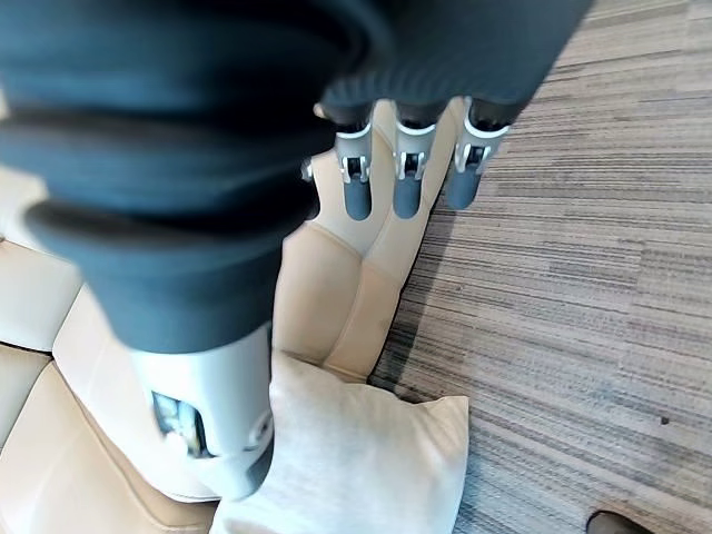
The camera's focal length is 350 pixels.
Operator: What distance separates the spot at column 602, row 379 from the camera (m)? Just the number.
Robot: 0.572
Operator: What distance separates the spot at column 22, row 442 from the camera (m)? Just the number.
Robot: 0.698
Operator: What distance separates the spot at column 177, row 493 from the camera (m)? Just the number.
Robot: 0.438
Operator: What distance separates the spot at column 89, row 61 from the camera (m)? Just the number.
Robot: 0.043
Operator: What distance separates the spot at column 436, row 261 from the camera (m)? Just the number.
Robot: 0.804
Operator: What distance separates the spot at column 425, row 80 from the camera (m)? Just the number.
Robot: 0.073
